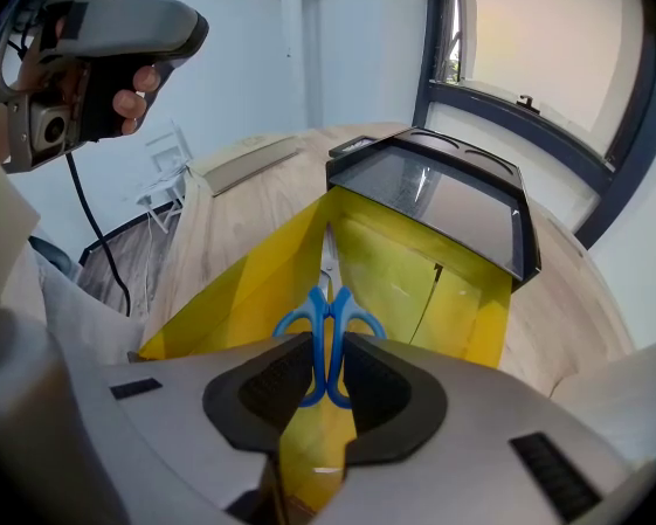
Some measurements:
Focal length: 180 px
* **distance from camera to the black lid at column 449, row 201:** 15.2 cm
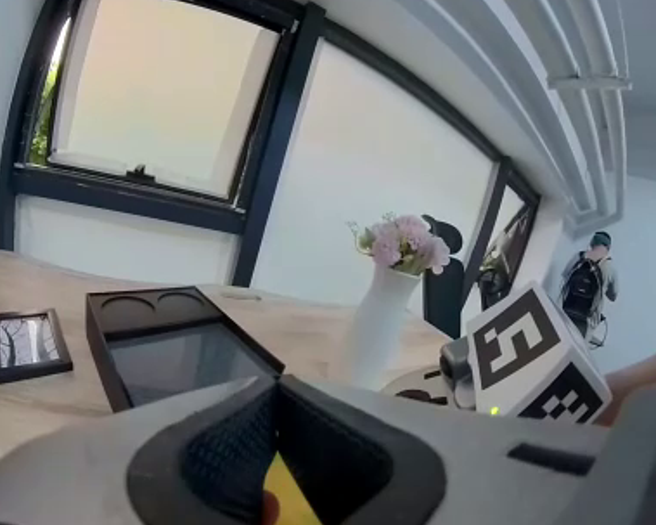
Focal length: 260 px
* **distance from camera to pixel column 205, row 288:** 63.8 cm
